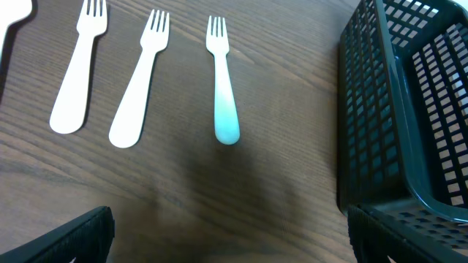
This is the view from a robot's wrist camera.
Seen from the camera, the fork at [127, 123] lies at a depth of twenty centimetres.
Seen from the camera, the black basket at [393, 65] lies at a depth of eighteen centimetres.
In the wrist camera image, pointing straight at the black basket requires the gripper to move up.
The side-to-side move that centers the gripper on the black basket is twelve centimetres right.
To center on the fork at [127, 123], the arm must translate left.
